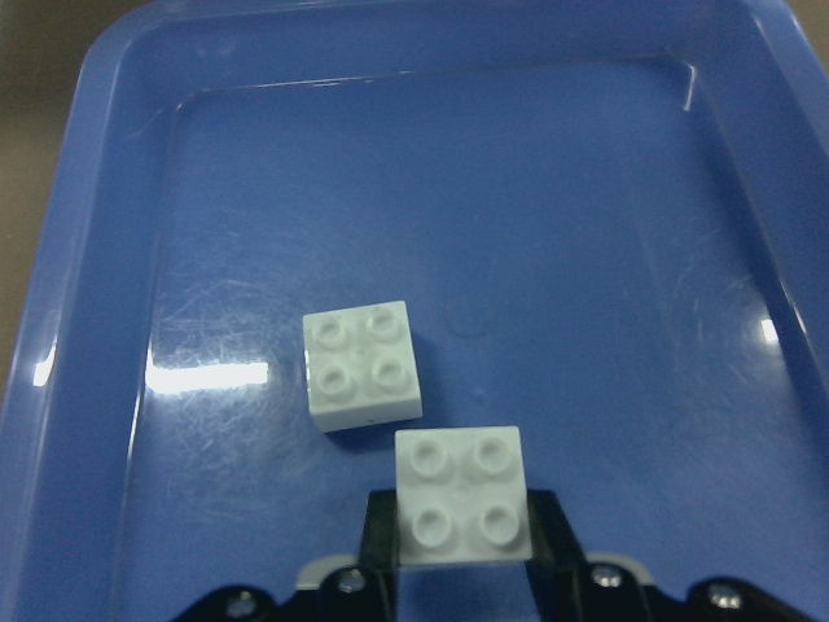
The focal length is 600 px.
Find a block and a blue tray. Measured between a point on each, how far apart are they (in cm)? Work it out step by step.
Block: at (461, 486), depth ~ 14.9 cm
Blue tray: at (586, 184), depth ~ 22.7 cm
Difference in the image plane ~ 10.5 cm
Depth difference = 22.7 - 14.9 = 7.8 cm
Straight-line distance = sqrt(difference in the image plane**2 + depth difference**2) = sqrt(10.5**2 + 7.8**2) = 13.1 cm
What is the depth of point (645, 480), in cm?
17.8
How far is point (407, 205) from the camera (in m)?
0.225
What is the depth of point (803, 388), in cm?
18.8
